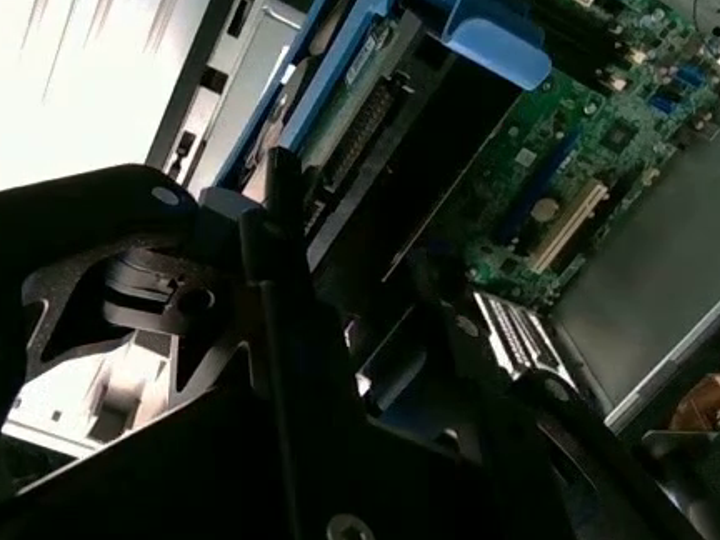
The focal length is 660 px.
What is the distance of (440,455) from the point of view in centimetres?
8.9

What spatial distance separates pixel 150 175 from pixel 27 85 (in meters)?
0.425

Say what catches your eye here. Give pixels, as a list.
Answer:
- disk (404, 57)

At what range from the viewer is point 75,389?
609 mm

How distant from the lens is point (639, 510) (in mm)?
108

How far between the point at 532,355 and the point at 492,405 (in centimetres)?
42.0

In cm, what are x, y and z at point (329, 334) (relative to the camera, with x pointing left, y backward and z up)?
(0.5, -9.5, -0.9)

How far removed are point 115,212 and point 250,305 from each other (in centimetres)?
2.5

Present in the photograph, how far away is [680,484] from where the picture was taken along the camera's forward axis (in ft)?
2.262

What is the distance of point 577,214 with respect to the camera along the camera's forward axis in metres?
0.528

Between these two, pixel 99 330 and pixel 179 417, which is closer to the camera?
pixel 179 417

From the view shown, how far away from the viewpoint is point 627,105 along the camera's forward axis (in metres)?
0.497

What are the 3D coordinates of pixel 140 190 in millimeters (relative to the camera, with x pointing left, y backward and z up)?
(35, -103, 13)

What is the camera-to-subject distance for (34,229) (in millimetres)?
85

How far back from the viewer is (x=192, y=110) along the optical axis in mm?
316

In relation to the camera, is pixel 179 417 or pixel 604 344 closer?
pixel 179 417

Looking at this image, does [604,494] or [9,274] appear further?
[604,494]
